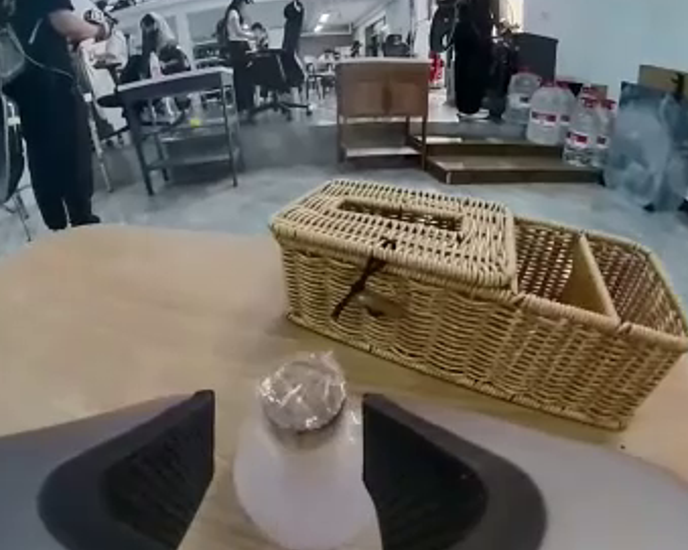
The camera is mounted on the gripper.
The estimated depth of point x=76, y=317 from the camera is 28 cm.
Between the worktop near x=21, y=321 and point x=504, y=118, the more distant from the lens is point x=504, y=118.
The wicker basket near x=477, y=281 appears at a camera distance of 19 cm.
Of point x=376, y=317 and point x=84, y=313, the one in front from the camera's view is point x=376, y=317.
